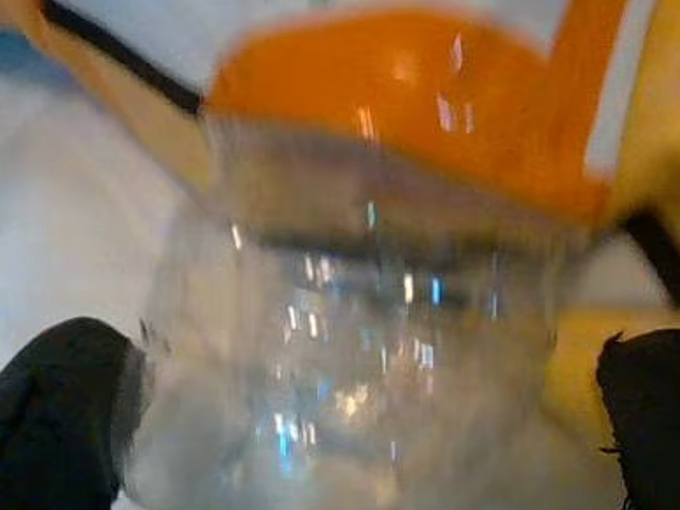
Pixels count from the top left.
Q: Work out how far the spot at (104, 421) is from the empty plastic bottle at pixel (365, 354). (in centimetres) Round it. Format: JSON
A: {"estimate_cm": 3}
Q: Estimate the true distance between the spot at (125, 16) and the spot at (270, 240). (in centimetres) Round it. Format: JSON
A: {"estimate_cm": 5}
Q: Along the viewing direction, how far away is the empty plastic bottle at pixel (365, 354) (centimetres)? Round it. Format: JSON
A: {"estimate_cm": 9}
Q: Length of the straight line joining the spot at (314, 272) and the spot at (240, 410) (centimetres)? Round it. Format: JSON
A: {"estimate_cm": 2}
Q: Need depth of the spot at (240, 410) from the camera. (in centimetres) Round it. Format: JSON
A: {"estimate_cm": 9}
